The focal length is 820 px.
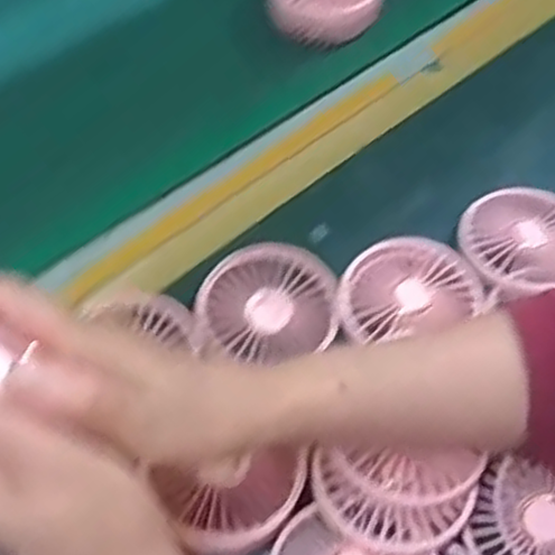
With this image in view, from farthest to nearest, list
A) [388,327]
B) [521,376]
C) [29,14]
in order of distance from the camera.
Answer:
[29,14], [388,327], [521,376]

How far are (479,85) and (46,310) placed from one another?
0.381 metres

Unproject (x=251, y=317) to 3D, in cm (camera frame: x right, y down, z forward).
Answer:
(-1.6, 2.6, 51.7)

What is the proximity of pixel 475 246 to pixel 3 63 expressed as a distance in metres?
0.442

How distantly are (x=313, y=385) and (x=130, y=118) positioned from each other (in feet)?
1.600

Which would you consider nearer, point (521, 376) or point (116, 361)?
point (116, 361)

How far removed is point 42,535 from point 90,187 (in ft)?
1.625

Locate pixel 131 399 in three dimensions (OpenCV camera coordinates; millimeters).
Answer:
(-56, 47, 316)

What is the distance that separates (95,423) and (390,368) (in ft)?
0.429

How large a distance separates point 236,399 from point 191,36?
1.726ft

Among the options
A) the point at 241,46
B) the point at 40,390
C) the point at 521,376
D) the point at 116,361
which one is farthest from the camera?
the point at 241,46

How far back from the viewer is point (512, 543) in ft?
1.480

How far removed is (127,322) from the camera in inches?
20.19

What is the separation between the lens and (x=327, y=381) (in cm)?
35.3

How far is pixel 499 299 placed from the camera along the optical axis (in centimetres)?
51.6

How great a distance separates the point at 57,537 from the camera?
30.7 centimetres

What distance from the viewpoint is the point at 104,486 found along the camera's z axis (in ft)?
1.021

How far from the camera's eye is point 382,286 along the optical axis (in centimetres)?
52.2

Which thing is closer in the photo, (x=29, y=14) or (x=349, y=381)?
(x=349, y=381)

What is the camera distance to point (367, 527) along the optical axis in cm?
42.7

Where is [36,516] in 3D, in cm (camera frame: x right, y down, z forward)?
(-8.9, 8.9, 30.4)

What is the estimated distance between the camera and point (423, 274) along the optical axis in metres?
0.525
